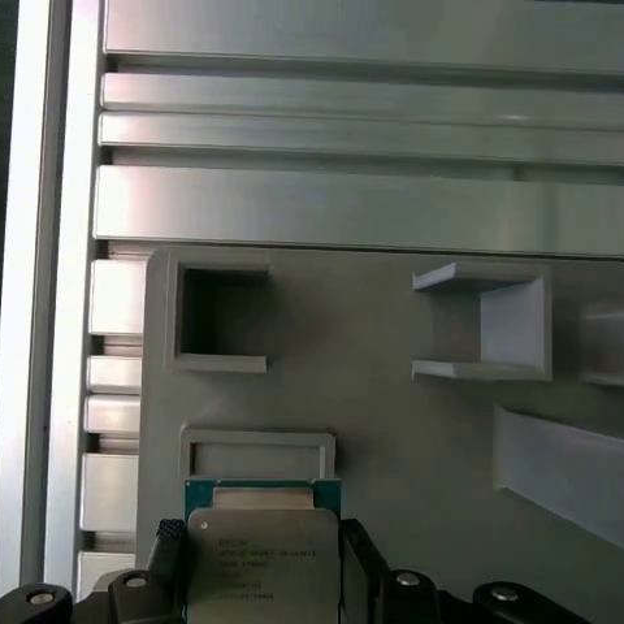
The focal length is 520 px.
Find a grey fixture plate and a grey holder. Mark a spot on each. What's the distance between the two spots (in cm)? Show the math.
Grey fixture plate: at (337, 319), depth ≈ 20.6 cm
Grey holder: at (493, 325), depth ≈ 19.6 cm
Offset across the image ≈ 5.8 cm
Depth offset = 20.6 − 19.6 = 1.0 cm
Distance = √(offset across the image² + depth offset²) = √(5.8² + 1.0²) = 5.9 cm
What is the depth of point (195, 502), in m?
0.148
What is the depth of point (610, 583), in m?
0.203
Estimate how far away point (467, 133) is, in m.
0.216
